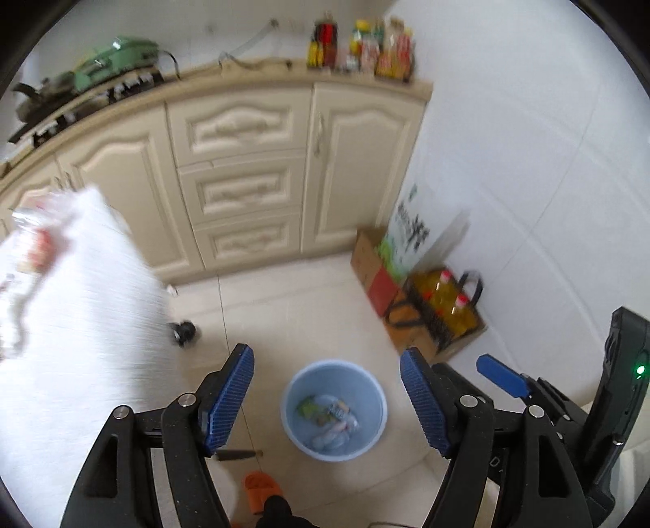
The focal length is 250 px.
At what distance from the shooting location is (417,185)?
737 millimetres

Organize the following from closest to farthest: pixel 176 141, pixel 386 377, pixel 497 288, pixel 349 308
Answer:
pixel 176 141 → pixel 497 288 → pixel 386 377 → pixel 349 308

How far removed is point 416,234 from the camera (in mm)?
730

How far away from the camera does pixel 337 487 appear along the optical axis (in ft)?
1.900

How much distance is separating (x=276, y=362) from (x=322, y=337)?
0.625 feet

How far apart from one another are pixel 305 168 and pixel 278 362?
0.648 m

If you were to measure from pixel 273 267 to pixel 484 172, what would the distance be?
2.913 ft

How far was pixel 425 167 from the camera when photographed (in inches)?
30.55

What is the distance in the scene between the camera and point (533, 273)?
0.489 metres

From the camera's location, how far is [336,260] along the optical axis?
1.165 m

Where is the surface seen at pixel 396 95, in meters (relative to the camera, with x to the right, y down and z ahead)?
(0.222, -0.586, 0.609)

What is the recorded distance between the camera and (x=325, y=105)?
592 millimetres

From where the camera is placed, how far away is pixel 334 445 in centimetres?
64.3

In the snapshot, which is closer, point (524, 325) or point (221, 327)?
point (524, 325)

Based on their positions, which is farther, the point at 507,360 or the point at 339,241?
the point at 339,241

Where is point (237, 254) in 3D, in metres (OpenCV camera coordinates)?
(-0.337, -0.113, 0.936)

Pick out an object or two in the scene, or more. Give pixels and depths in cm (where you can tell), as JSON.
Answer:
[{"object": "round light-blue plastic bin", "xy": [299, 436]}, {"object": "cream panelled cabinets", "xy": [243, 191], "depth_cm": 73.8}, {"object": "pale tiled floor", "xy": [308, 309], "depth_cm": 98.3}]

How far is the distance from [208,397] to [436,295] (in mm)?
840
